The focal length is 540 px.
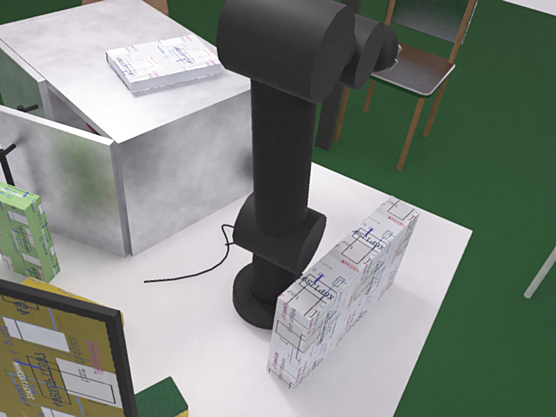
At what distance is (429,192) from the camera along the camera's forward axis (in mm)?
2709

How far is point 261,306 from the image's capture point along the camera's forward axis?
91.6 centimetres

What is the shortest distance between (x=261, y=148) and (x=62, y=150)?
385mm

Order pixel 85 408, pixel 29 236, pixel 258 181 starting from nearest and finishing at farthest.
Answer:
pixel 85 408 < pixel 258 181 < pixel 29 236

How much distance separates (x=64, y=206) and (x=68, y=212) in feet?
0.047

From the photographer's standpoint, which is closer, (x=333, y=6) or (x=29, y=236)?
(x=333, y=6)

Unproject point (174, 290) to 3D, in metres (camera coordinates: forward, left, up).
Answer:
(0.965, 0.186, -0.147)

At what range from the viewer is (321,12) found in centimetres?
52.3

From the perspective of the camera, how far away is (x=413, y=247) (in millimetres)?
1103

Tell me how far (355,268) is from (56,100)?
0.821m

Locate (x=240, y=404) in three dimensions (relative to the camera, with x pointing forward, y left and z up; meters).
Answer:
(0.824, 0.058, -0.298)

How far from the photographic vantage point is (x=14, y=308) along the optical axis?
1.363 feet

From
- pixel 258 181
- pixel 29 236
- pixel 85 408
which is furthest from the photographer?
pixel 29 236

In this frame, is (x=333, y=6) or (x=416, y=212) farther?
(x=416, y=212)

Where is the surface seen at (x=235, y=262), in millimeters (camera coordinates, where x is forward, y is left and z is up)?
(1028, 81, -102)

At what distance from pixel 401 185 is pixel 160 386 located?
2.122 meters

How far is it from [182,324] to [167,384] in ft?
0.433

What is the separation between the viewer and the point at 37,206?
2.786 feet

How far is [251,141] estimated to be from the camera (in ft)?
3.519

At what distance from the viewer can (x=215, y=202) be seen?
1.104m

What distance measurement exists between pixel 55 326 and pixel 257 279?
493 millimetres

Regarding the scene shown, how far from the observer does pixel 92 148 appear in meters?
0.842
